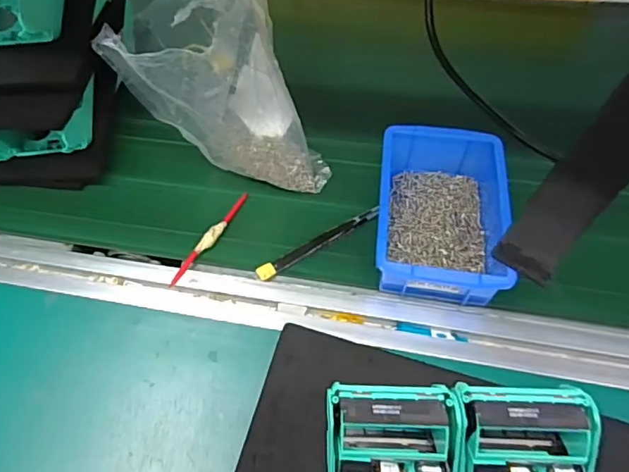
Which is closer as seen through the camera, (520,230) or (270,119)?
(520,230)

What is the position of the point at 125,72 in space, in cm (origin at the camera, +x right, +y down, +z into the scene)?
(-14.5, -12.5, 37.4)

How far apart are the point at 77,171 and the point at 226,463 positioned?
295 millimetres

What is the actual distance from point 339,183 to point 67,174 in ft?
0.86

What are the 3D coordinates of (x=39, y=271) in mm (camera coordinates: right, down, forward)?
(-253, 32, 455)

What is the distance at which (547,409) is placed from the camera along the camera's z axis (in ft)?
1.08

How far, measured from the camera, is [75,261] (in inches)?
18.03

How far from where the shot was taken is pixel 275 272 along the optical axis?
0.45 m

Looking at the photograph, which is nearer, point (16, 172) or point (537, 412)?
point (537, 412)

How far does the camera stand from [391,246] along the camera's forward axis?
45.0cm

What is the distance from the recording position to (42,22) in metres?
0.39

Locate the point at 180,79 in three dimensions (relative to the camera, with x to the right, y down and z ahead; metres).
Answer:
(-0.103, -0.119, 0.377)

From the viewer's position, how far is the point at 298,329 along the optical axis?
41.2cm

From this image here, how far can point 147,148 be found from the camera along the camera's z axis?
1.678 feet

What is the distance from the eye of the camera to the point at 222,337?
16.34 inches

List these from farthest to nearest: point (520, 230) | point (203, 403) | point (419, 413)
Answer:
point (203, 403) > point (419, 413) > point (520, 230)

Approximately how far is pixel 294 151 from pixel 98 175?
19.3 cm

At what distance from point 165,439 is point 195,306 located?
0.10 meters

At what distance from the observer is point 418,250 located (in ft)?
1.48

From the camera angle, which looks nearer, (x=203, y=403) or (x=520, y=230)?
(x=520, y=230)

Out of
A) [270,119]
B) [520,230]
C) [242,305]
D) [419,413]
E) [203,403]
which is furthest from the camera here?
[270,119]

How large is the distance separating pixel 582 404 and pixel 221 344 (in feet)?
0.78

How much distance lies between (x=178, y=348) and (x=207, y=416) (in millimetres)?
56
